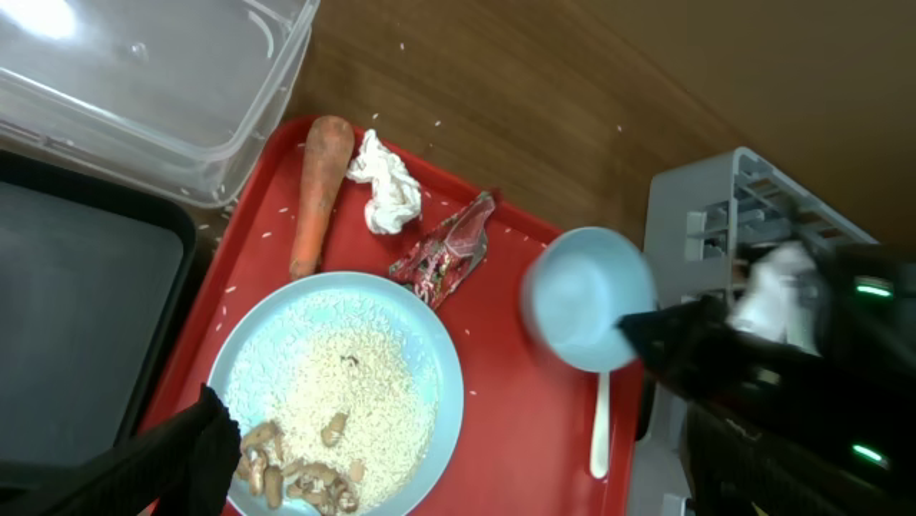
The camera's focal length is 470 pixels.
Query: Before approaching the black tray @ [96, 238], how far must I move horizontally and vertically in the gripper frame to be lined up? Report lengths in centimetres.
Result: Go 23.3 cm to the left and 4.6 cm down.
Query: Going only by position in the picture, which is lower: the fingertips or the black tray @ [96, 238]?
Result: In the picture, the fingertips appear lower than the black tray @ [96, 238].
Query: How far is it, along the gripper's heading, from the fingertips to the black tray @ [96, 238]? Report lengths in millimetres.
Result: About 199 mm.
